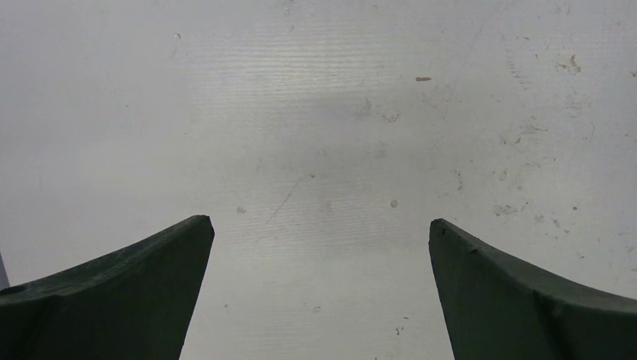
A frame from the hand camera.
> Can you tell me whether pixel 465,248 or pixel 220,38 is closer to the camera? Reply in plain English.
Pixel 465,248 is in front.
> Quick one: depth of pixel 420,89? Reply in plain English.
Depth: 308 millimeters.
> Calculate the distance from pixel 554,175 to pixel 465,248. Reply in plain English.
Looks like 275 millimeters.
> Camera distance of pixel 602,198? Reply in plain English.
Somewhere near 325 millimeters.
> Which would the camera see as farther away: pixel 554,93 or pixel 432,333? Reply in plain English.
Pixel 432,333, it's more distant.
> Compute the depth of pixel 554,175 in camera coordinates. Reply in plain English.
Pixel 554,175 sits about 321 millimeters away.
